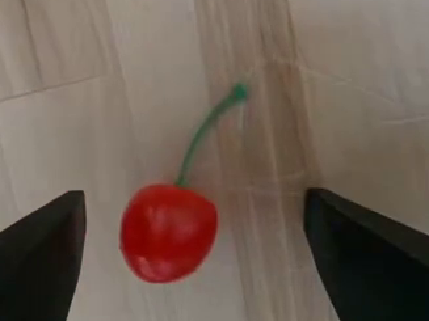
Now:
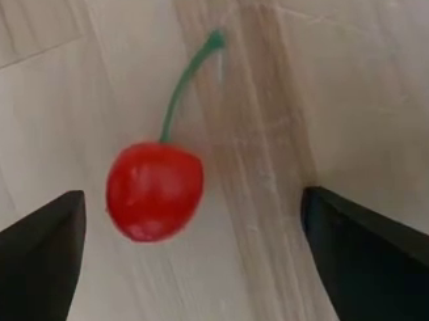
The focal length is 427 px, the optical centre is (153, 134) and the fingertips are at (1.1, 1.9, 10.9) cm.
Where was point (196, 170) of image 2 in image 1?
[210, 216]
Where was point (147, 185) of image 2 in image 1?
[162, 227]
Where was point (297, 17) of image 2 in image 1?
[320, 78]
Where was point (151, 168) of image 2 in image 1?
[167, 210]
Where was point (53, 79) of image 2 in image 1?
[75, 110]
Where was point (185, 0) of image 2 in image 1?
[213, 51]
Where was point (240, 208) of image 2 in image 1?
[249, 254]
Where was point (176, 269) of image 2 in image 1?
[182, 311]
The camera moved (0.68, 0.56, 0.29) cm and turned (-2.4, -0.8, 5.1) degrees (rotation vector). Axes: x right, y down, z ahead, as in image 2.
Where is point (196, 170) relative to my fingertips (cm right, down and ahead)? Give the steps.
Same point in image 1: (210, 216)
Lens distortion: small
With the camera's turn undone = (210, 216) rotated by (2.4, 0.8, -5.1) degrees = (222, 192)
Disparity in x = 222 - 196 = 26 px
Pixels from centre = 222 - 153 = 69 px
Depth = (focal length * move right - pixels from centre * move ahead) / disparity = (427 * 0.68 - 69 * 0.29) / 26 = (290.36 - 20.01) / 26 = 270.35 / 26 = 10.4 cm
Right of the camera = (x - centre x) * depth / focal length = (196 - 153) * 10.4 / 427 = 1.0 cm
Down from the camera = (y - centre y) * depth / focal length = (170 - 134) * 10.4 / 427 = 0.9 cm
From the fingertips = (right, down, depth) - fingertips = (1.0, 0.9, 10.4) - (1.1, 1.9, 10.9) = (-0.1, -1.0, -0.5) cm
Between the fingers? maybe
